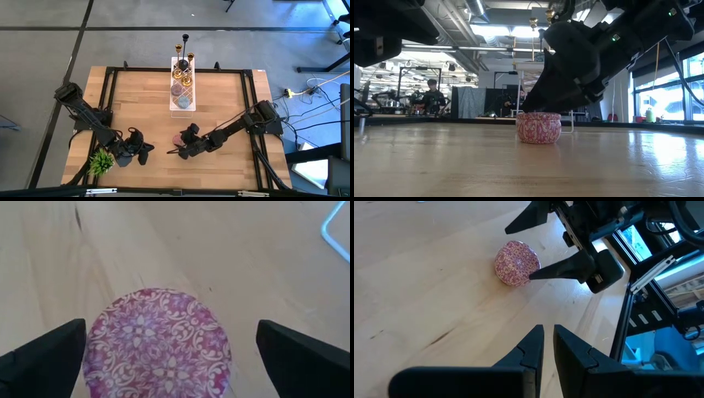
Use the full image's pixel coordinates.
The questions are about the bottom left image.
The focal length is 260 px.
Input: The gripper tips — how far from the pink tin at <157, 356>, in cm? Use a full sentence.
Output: From the end effector fingertips to the pink tin at <157, 356> it is 1.3 cm.
